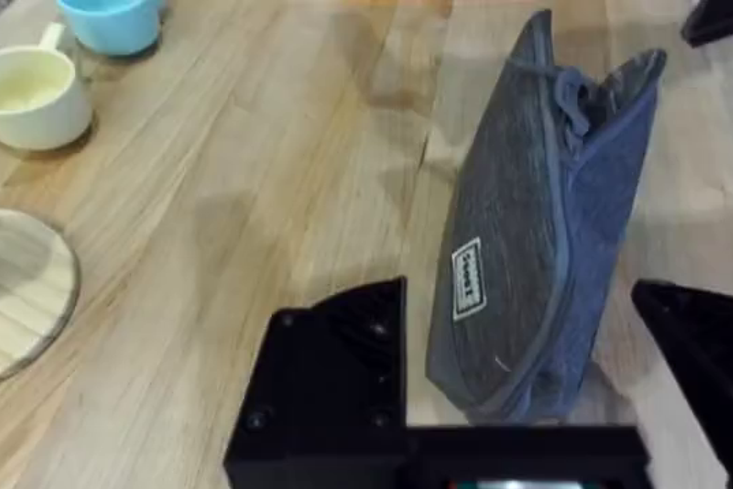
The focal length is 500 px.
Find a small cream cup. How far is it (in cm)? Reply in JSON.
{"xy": [23, 70], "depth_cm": 28.7}
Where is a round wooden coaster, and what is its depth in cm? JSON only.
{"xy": [26, 260], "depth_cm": 24.9}
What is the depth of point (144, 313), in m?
0.25
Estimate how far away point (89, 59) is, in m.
0.34
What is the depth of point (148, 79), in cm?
33.5
